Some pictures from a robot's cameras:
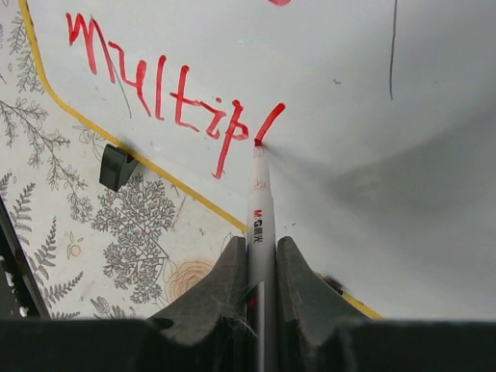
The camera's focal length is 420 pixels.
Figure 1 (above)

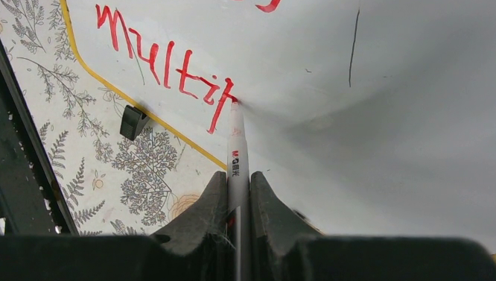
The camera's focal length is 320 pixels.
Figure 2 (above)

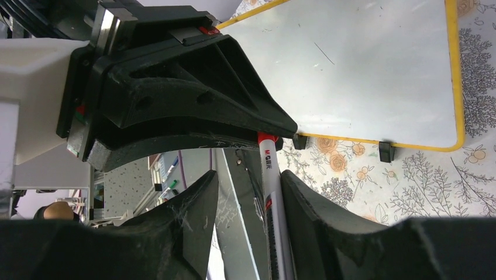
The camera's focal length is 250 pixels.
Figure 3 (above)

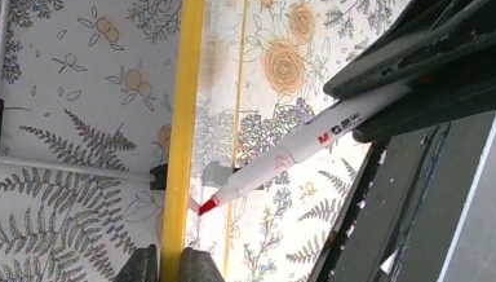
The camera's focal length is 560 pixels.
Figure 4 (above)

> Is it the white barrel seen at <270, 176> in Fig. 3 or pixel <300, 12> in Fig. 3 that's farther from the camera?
Pixel <300, 12> in Fig. 3.
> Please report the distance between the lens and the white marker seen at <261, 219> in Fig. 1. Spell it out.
Fifteen centimetres.
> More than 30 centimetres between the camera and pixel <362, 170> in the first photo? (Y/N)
N.
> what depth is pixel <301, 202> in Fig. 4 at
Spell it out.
Forty-two centimetres.
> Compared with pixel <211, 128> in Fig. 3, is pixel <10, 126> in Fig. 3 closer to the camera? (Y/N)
Y.
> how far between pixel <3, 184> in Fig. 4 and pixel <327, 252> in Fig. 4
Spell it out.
Twenty-five centimetres.
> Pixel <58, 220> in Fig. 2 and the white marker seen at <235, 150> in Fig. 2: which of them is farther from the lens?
Pixel <58, 220> in Fig. 2.
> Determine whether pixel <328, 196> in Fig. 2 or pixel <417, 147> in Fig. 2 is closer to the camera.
Pixel <417, 147> in Fig. 2.
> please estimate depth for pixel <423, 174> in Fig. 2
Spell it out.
Sixteen centimetres.
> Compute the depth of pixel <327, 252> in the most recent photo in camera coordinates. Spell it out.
Forty-four centimetres.
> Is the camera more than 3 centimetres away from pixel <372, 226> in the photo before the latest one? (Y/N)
Y.
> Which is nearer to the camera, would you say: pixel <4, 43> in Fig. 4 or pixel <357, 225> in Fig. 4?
Pixel <4, 43> in Fig. 4.
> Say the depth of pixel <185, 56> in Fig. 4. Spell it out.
Fifteen centimetres.
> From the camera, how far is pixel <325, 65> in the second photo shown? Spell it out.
Fifteen centimetres.
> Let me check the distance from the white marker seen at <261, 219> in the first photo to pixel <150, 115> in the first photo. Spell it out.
Eleven centimetres.
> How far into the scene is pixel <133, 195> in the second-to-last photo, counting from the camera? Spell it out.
Two hundred twenty-one centimetres.
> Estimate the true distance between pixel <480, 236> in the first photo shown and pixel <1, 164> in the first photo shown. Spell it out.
Thirty-one centimetres.
